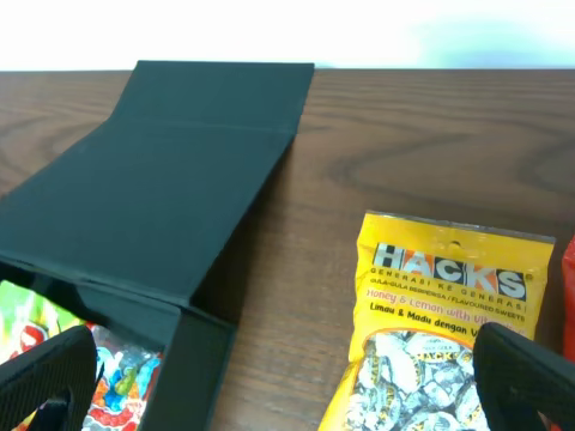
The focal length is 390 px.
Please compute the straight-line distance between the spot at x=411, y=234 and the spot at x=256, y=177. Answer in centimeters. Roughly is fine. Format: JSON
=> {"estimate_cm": 12}
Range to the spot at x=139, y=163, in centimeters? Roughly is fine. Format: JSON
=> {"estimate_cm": 33}
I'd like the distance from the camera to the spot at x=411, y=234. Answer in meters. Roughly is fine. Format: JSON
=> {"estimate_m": 0.26}
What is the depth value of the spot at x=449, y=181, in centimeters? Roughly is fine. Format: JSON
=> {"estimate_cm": 29}
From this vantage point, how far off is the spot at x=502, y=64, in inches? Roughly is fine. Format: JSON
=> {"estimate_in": 13}
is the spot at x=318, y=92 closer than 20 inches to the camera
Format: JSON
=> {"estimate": true}
